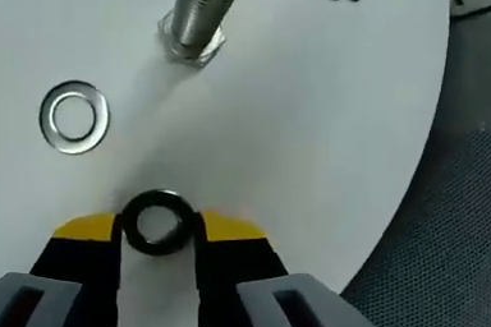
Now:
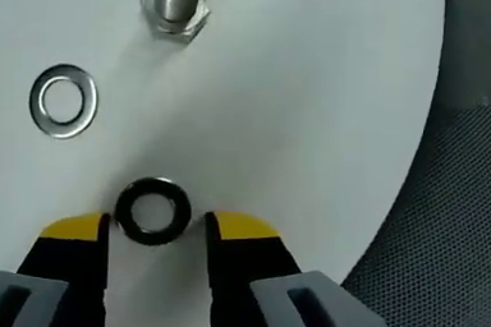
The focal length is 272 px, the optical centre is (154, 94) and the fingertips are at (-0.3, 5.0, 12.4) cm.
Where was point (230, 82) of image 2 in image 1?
[240, 106]
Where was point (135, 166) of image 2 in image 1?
[143, 182]
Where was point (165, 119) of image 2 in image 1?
[175, 138]
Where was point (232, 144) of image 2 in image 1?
[237, 163]
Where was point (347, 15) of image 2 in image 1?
[354, 45]
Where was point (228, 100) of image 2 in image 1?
[236, 123]
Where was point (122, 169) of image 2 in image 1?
[129, 185]
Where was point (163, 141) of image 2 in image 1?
[171, 158]
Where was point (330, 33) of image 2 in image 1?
[337, 63]
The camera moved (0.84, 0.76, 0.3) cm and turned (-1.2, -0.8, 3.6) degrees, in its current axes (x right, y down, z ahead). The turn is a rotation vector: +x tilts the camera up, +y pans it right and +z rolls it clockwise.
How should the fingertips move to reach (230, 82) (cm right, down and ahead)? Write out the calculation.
In image 1: (240, 106)
Lens distortion: small
With the camera's turn undone = (240, 106) rotated by (1.2, 0.8, -3.6) degrees = (245, 95)
Disparity in x = 245 - 230 = 15 px
Pixels from centre = 245 - 154 = 91 px
Depth = (focal length · move right - pixels from centre · move ahead) / disparity = (272 · 0.84 - 91 · 0.3) / 15 = (228.48 - 27.3) / 15 = 201.18 / 15 = 13.4 cm
Right of the camera ≈ 3.9 cm
Down from the camera ≈ -0.6 cm
Offset = (right, down, depth) - fingertips = (3.9, -0.6, 13.4) - (-0.3, 5.0, 12.4) = (4.2, -5.6, 1.0) cm
Is that point where the fingertips would close? no
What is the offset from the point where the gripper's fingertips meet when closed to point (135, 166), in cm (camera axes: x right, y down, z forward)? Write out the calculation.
In image 1: (143, 182)
Lens distortion: small
With the camera's turn undone = (143, 182) rotated by (1.2, 0.8, -3.6) degrees = (152, 176)
Disparity in x = 152 - 135 = 17 px
Pixels from centre = 152 - 154 = -2 px
Depth = (focal length · move right - pixels from centre · move ahead) / disparity = (272 · 0.84 - (-2) · 0.3) / 17 = (228.48 - (-0.6)) / 17 = 229.08 / 17 = 13.5 cm
Right of the camera = (x - centre x) · depth / focal length = (135 - 154) · 13.5 / 272 = -0.9 cm
Down from the camera = (y - centre y) · depth / focal length = (166 - 94) · 13.5 / 272 = 3.6 cm
Offset = (right, down, depth) - fingertips = (-0.9, 3.6, 13.5) - (-0.3, 5.0, 12.4) = (-0.6, -1.4, 1.1) cm
Is that point where the fingertips would close? maybe
